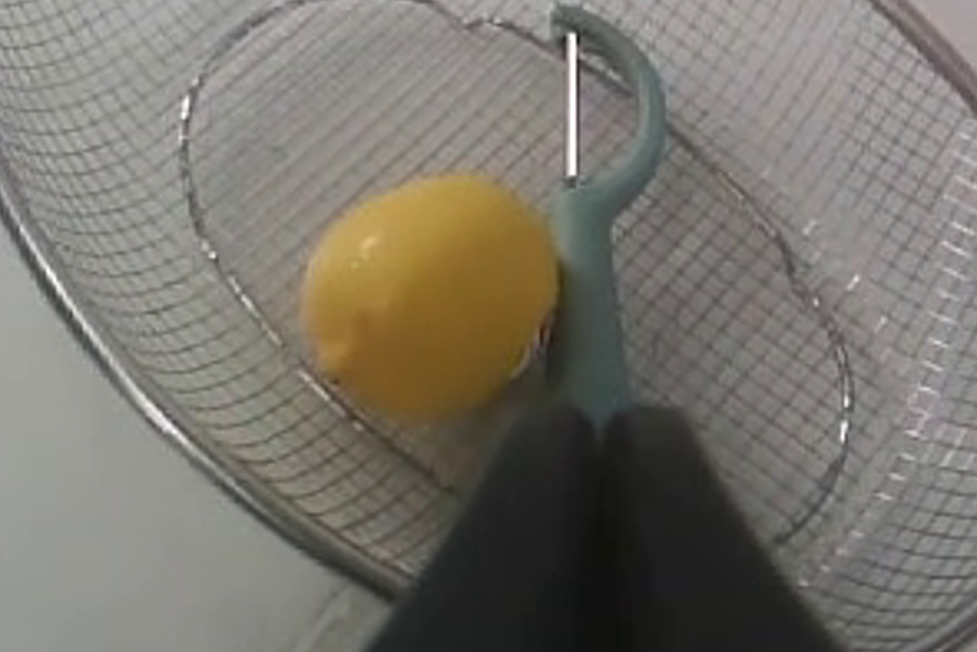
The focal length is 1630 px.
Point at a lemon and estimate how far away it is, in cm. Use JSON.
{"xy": [428, 292], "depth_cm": 38.8}
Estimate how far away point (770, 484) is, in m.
0.422
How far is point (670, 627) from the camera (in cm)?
8.6
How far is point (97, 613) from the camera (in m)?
0.393
